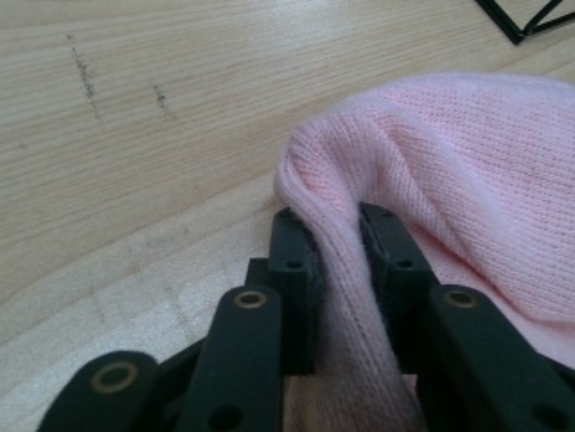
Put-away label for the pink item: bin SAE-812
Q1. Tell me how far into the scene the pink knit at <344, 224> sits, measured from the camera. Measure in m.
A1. 0.092 meters

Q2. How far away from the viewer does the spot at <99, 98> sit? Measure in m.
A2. 0.134 meters

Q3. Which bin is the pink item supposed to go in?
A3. Bin SAE-812

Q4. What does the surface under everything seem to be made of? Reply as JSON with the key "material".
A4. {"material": "wood"}

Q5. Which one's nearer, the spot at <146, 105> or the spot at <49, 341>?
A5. the spot at <49, 341>

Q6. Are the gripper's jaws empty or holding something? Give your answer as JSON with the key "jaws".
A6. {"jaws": "holding something"}

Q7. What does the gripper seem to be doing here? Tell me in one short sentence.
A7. It is gripping a piece of pink knitted fabric on a table.

